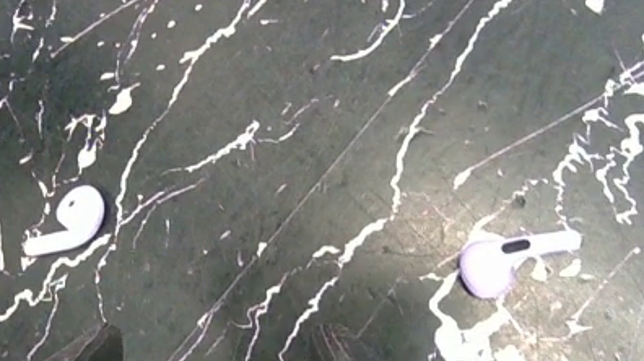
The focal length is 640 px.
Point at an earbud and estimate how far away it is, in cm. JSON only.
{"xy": [491, 260], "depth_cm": 17.1}
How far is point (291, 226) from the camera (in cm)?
19.9
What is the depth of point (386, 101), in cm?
19.3
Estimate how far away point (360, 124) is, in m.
0.20
